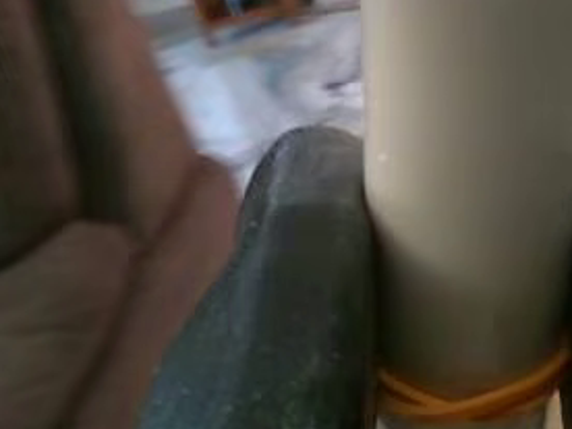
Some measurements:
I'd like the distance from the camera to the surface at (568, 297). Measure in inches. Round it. around 3 in
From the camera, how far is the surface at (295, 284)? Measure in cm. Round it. around 6 cm
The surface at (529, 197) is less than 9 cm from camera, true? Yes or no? yes
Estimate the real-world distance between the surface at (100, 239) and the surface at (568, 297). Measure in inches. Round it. around 32 in
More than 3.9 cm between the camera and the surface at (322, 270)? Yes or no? yes
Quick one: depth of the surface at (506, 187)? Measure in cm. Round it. around 7 cm
